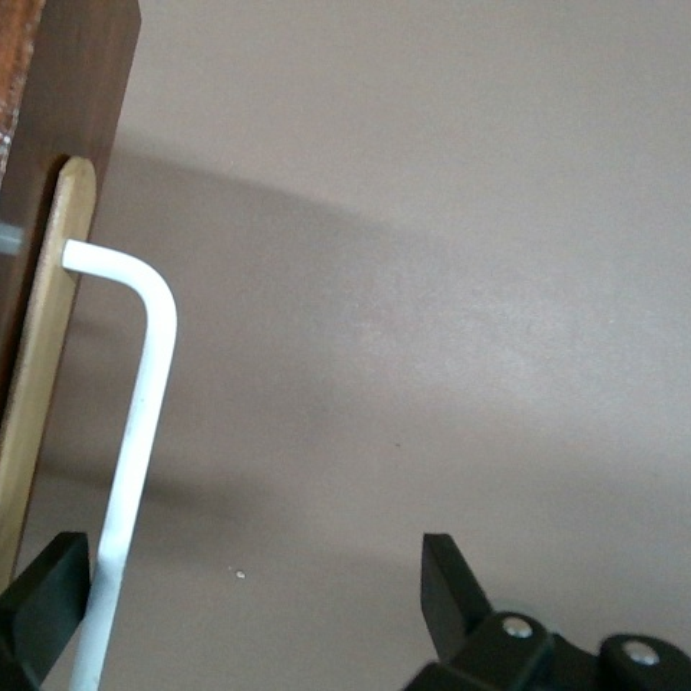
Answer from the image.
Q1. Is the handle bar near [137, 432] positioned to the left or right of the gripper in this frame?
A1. Left

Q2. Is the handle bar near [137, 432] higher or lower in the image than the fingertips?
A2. Higher

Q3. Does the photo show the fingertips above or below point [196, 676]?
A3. Above

